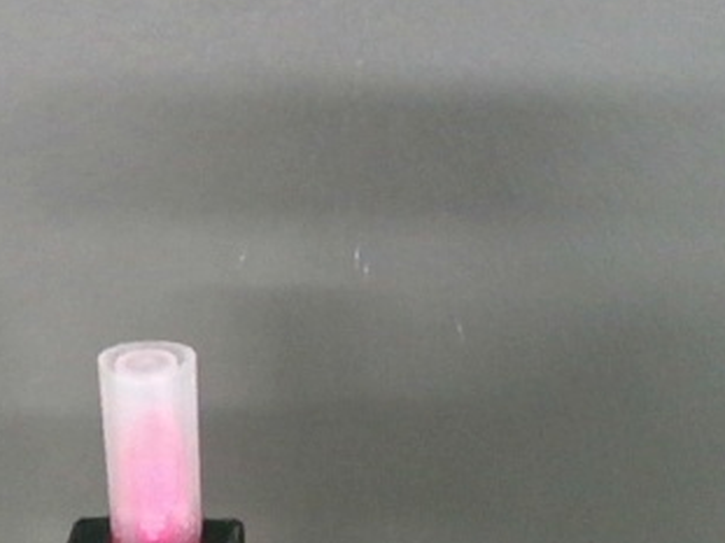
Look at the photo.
What is the distance between the camera and the surface at [47, 276]?
A. 21.6 centimetres B. 12.6 centimetres C. 4.3 centimetres D. 7.4 centimetres
A. 21.6 centimetres
Tell me the distance from the viewpoint to the surface at [455, 52].
A. 5.6 centimetres B. 2.9 centimetres C. 21.4 centimetres D. 11.0 centimetres
C. 21.4 centimetres
Estimate the real-world distance between the surface at [150, 292] and the surface at [455, 52].
A. 14.7 centimetres B. 5.9 centimetres C. 9.3 centimetres
C. 9.3 centimetres
Need depth of the surface at [99, 180] from the camera.
A. 29.5 centimetres B. 14.9 centimetres C. 10.6 centimetres D. 20.9 centimetres
D. 20.9 centimetres
The surface at [537, 71] closer than 9.6 centimetres to the lens?
A. Yes B. No
B. No
